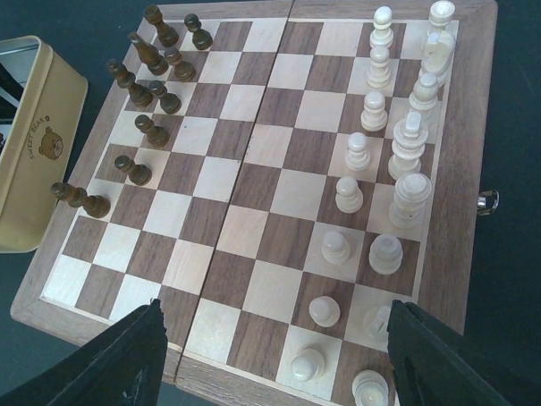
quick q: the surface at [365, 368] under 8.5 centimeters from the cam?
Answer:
No.
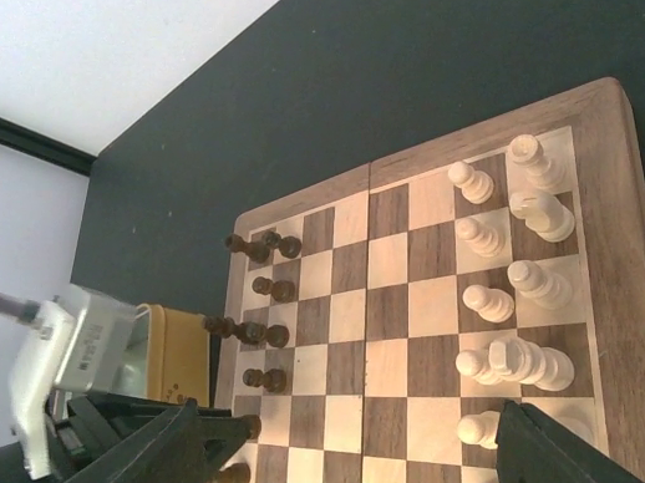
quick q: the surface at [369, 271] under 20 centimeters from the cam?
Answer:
No.
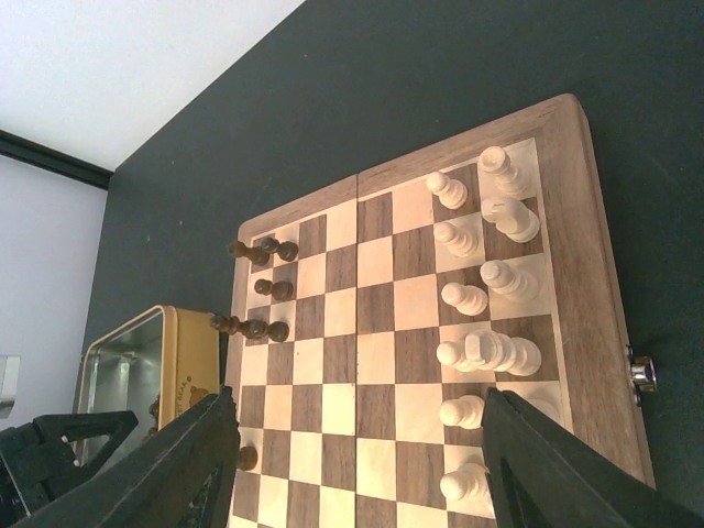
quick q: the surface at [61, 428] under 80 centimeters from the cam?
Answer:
Yes.
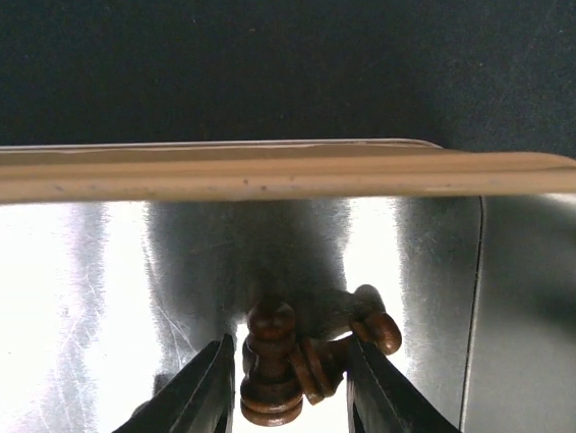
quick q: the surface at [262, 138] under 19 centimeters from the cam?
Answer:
Yes.
